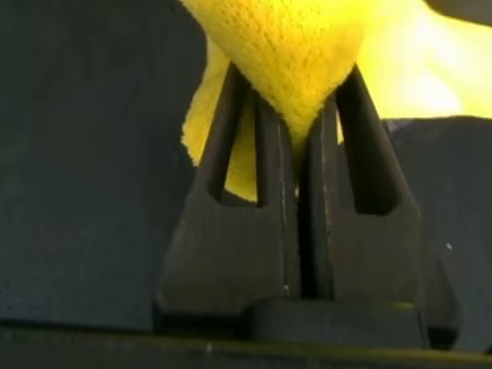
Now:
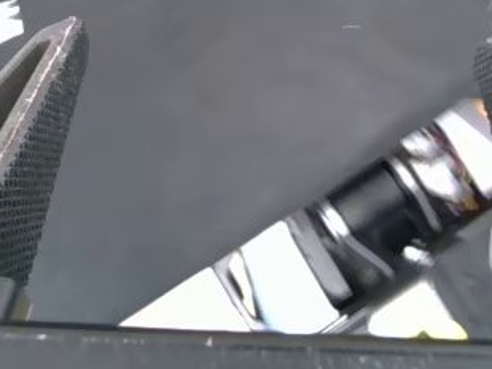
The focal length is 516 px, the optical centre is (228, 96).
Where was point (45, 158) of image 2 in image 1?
on the gripper
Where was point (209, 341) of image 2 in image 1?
on the gripper
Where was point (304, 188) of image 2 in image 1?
out of view
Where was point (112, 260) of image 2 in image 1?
out of view
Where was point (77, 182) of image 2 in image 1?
out of view
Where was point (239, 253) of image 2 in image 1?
out of view
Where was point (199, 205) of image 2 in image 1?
out of view
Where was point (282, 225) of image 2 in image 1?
out of view
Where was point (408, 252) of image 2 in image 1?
out of view
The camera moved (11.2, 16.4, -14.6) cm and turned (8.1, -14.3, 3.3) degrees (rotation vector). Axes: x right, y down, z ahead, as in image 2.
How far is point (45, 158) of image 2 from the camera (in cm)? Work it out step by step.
Same point in image 1: it moves with the camera, so can't triangulate
Estimated depth: about 9.8 cm
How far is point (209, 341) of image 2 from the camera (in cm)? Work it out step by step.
Same point in image 1: it moves with the camera, so can't triangulate
Estimated depth: about 5.0 cm
